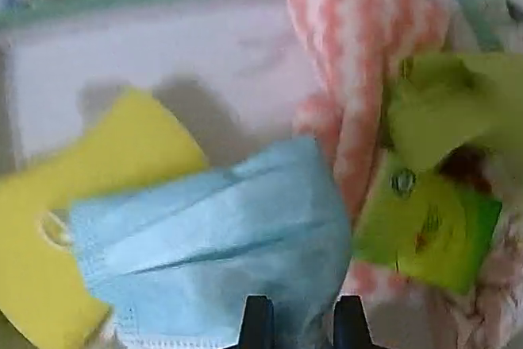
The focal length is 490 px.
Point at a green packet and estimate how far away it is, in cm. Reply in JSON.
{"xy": [424, 226], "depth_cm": 20.8}
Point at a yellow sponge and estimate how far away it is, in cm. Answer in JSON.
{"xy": [138, 147], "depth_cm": 18.1}
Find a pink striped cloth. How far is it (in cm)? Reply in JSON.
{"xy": [359, 29], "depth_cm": 20.6}
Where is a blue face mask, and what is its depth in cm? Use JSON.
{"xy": [178, 255], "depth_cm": 13.0}
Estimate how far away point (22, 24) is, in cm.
19.0
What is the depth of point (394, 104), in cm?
21.4
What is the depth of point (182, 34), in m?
0.232
